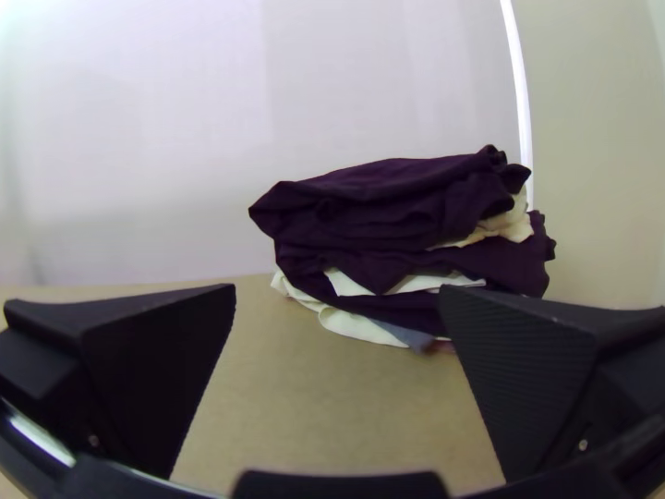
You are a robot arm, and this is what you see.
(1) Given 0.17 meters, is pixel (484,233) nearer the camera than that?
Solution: no
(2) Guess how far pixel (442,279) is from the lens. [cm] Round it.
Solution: 28 centimeters
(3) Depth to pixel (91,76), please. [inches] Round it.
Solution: 19 inches
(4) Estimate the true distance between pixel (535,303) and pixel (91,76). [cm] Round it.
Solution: 85 centimeters
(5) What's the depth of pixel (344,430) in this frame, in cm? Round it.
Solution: 22 centimeters
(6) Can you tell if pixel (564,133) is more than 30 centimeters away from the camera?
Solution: yes
